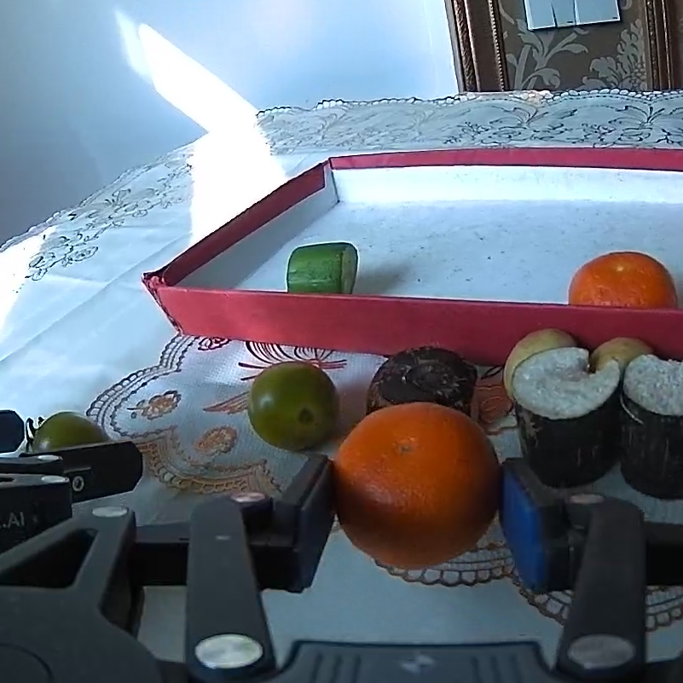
Which side of the dark cylindrical chunk @ (673, 400) do I nudge, left or right, so it ends up closer to the middle of the image? right
In Hebrew reading order, which of the round fruit @ (294, 400) or the dark cylindrical chunk @ (673, 400) would be read last? the round fruit
Which way do you tap the orange @ (417, 469), left or right in this view, to close the gap between it and the round fruit @ (294, 400)? left
